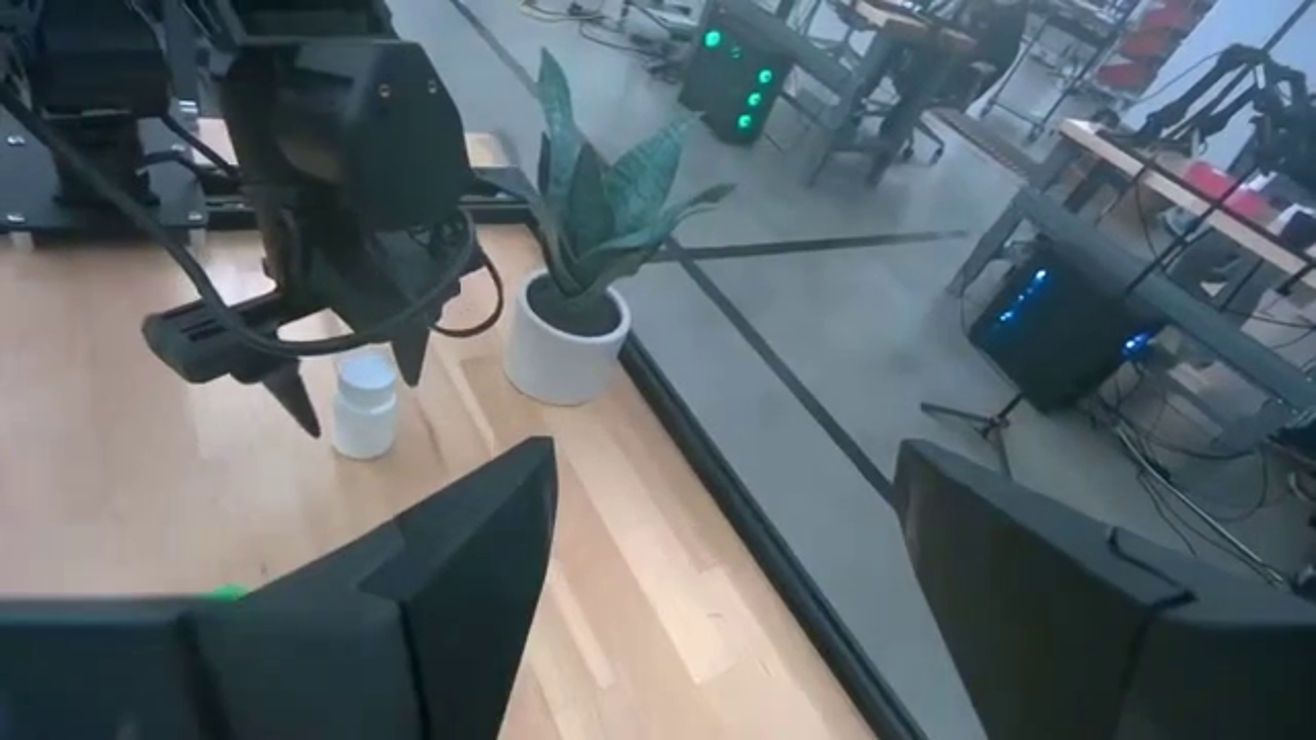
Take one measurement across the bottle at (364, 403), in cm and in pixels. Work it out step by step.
True size ≈ 3.9 cm
Edges: (334, 403), (397, 403)
Apparent size = 397 - 334 = 63 px
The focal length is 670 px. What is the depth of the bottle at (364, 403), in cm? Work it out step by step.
Distance from the camera = focal length × true size / apparent size = 670 × 3.9 / 63 = 41.5 cm
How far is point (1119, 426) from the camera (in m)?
2.880
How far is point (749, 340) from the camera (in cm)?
240.0
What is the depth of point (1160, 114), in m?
2.978
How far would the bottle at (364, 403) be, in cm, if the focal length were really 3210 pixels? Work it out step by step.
Distance from the camera = focal length × true size / apparent size = 3210 × 3.9 / 63 = 198.7 cm
